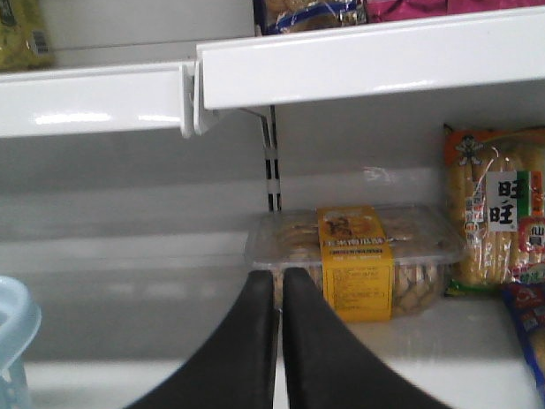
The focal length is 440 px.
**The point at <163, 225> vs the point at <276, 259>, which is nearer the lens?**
The point at <276, 259>.

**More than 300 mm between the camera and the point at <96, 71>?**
No.

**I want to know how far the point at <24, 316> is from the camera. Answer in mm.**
249 mm.

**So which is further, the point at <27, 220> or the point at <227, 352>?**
The point at <27, 220>.

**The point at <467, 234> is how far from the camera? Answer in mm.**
513 mm.

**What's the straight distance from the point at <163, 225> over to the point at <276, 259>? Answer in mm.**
229 mm.

